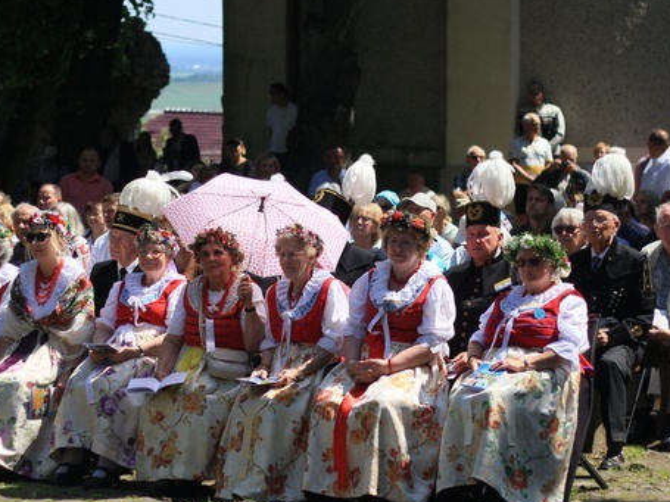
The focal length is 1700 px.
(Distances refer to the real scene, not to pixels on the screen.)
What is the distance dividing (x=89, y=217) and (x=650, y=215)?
441 cm

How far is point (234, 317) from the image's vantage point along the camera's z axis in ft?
33.5

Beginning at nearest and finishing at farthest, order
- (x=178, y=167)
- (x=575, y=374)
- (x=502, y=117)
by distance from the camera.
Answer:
(x=575, y=374) < (x=502, y=117) < (x=178, y=167)

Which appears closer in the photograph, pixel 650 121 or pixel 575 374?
pixel 575 374

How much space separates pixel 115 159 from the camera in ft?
66.3

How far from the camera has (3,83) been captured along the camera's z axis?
72.1ft

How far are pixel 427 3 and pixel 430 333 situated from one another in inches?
449

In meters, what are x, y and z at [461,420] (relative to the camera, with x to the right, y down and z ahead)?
(0.70, 0.93, 9.35)

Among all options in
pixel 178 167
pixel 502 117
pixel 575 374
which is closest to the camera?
pixel 575 374

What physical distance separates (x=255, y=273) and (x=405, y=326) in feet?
4.33

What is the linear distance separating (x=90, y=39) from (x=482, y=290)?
11.8 metres

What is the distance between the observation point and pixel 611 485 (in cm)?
1006

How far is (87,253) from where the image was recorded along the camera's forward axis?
12.2 metres

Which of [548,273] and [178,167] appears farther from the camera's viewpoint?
[178,167]

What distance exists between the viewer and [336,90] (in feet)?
61.9

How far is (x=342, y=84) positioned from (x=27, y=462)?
357 inches

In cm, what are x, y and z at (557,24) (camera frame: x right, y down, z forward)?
(254, -259, 1950)

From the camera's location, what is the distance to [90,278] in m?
11.7

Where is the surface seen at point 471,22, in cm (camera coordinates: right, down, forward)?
(159, -264, 1975)

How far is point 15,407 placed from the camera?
10.6m

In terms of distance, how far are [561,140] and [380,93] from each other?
116 inches

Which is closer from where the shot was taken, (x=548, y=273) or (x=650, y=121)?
(x=548, y=273)

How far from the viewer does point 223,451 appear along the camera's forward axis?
10.1m
